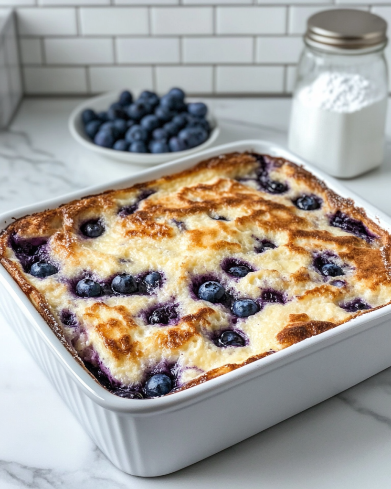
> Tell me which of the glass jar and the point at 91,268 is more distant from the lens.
The glass jar.
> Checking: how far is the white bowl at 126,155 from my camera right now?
36.4 inches.
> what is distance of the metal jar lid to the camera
34.3 inches.
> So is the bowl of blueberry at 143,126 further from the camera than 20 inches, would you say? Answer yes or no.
Yes.
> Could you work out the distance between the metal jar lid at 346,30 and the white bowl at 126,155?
8.7 inches.
